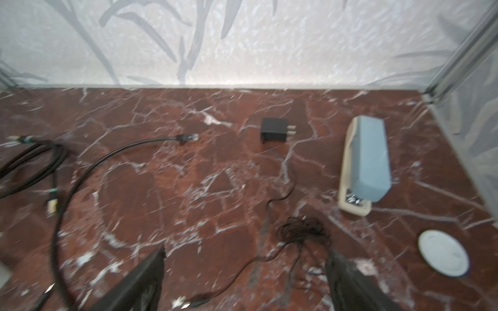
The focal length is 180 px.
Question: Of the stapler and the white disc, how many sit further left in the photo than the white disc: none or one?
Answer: One.

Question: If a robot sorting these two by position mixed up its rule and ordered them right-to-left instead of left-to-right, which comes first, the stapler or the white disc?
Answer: The white disc.

